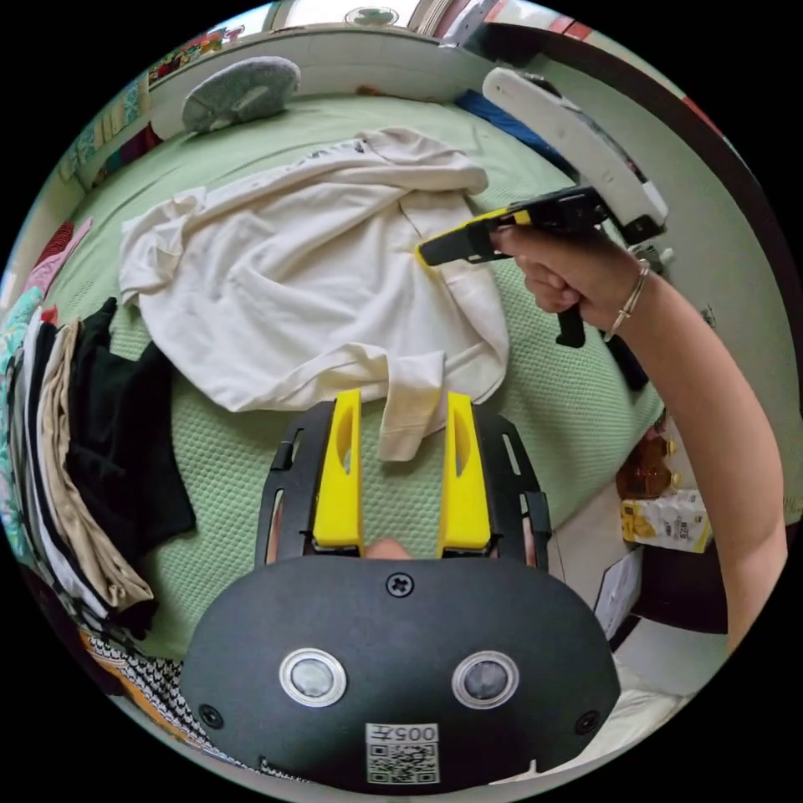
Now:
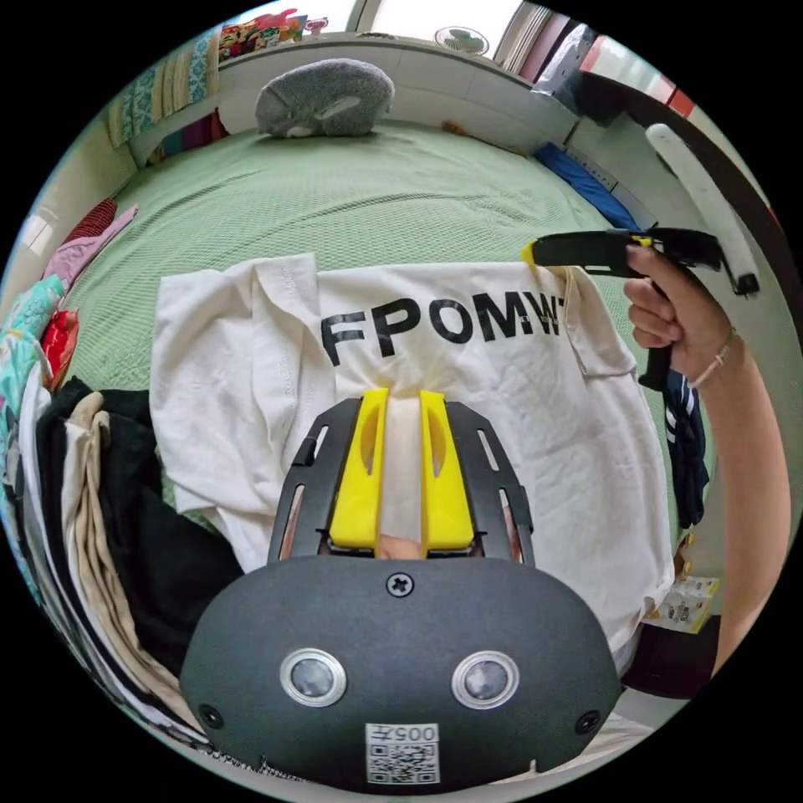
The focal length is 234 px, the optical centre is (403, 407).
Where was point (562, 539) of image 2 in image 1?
[418, 343]
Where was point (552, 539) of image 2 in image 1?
[403, 342]
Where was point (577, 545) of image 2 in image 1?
[445, 354]
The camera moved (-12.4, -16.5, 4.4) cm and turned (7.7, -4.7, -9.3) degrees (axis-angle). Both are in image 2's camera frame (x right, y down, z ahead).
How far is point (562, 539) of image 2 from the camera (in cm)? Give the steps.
Same point in image 1: (418, 343)
Lens distortion: too large to triangulate
Depth by eye ≈ 18.7 cm
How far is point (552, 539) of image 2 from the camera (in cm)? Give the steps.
Same point in image 1: (403, 342)
Lens distortion: too large to triangulate
Depth by eye ≈ 18.5 cm
